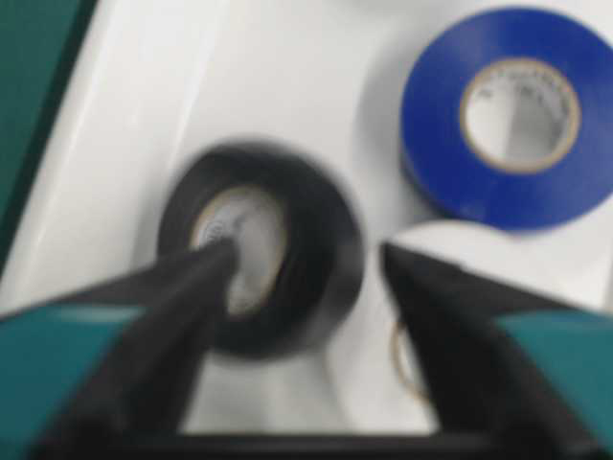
(1) the spot at pixel (241, 407) further than 100 millimetres from cam
(Y/N)
Solution: Y
(2) For this image, determine the depth of the black roll at pixel (261, 249). [millimetres]
Solution: 188 millimetres
(3) I'm wondering how far the spot at pixel (101, 19) is from the black roll at pixel (261, 249). [millimetres]
Solution: 91 millimetres
(4) Work out how far the spot at pixel (34, 256) is from the camera's viewpoint. [millimetres]
Solution: 182 millimetres
(5) Let me know the depth of the spot at pixel (567, 171). [millimetres]
Solution: 187 millimetres
(6) Estimate depth: the spot at pixel (598, 382). [millimetres]
Solution: 85 millimetres
(7) Give me the range from the camera to the spot at pixel (101, 19). [millimetres]
Solution: 196 millimetres
